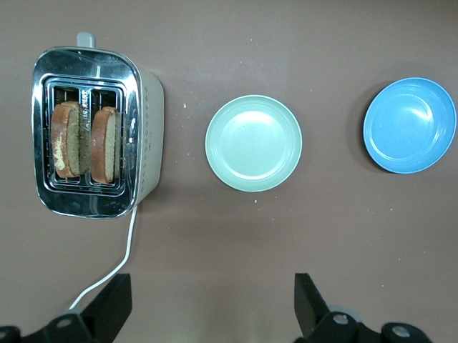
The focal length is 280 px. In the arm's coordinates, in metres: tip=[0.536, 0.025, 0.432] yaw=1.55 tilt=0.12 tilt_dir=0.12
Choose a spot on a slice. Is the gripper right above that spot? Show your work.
Slice: at (105, 124)
Where the gripper would land: (222, 162)
Gap right in the image ≈ -0.148 m
Gap up in the image ≈ 0.087 m
Image right, in the arm's axes = (cos(yaw), sin(yaw)) = (cos(1.55), sin(1.55)) = (0.021, 1.000)
Image up, in the arm's axes = (-sin(yaw), cos(yaw)) = (-1.000, 0.021)
Move = gap right × image right + gap up × image up = -0.148 × (0.021, 1.000) + 0.087 × (-1.000, 0.021) = (-0.090, -0.146) m
New position = tip + move = (0.536, 0.025) + (-0.090, -0.146) = (0.446, -0.121) m
Length of the move = √((-0.090)² + (-0.146)²) = 0.172 m
Lined up (within 0.02 m)? 0.172 ≥ 0.02, so no
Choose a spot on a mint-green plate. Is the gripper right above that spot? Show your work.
Mint-green plate: at (253, 139)
Where the gripper would land: (222, 162)
Gap right in the image ≈ 0.066 m
Gap up in the image ≈ 0.045 m
Image right, in the arm's axes = (cos(yaw), sin(yaw)) = (cos(1.55), sin(1.55)) = (0.021, 1.000)
Image up, in the arm's axes = (-sin(yaw), cos(yaw)) = (-1.000, 0.021)
Move = gap right × image right + gap up × image up = 0.066 × (0.021, 1.000) + 0.045 × (-1.000, 0.021) = (-0.044, 0.067) m
New position = tip + move = (0.536, 0.025) + (-0.044, 0.067) = (0.492, 0.092) m
Length of the move = √((-0.044)² + 0.067²) = 0.080 m
Lined up (within 0.02 m)? 0.080 ≥ 0.02, so no
